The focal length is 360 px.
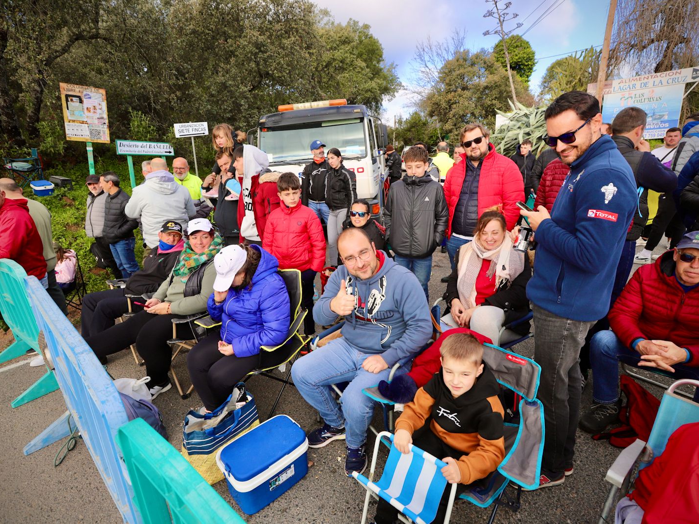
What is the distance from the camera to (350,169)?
19.0 feet

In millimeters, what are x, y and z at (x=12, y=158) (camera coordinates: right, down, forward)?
(-9053, -2772, 9838)

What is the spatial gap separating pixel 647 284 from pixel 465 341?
160 cm

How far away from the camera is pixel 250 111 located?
14.7 m

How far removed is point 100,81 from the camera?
1126 cm

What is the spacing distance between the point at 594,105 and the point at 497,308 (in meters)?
1.51

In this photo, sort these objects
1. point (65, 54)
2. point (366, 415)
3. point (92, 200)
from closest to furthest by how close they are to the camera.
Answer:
point (366, 415)
point (92, 200)
point (65, 54)

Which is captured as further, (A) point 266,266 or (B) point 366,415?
(A) point 266,266

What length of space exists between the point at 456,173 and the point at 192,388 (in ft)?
11.3

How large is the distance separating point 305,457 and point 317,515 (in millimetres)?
329

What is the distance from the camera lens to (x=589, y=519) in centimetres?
197

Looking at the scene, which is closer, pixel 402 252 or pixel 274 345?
pixel 274 345

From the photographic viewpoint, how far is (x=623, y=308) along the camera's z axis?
2542 mm

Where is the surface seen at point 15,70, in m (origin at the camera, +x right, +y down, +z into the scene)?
(-8.71, -5.00, 9.55)

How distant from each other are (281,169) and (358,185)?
1480mm

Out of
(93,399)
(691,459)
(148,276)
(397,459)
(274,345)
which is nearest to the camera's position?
(691,459)

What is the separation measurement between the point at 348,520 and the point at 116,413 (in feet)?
4.82

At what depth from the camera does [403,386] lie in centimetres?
207

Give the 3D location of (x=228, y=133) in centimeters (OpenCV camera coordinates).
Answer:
(-166, -176, 500)

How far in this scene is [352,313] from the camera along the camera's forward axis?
2.53 metres

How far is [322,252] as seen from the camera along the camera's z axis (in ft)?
12.4

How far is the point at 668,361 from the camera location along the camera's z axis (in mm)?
2184
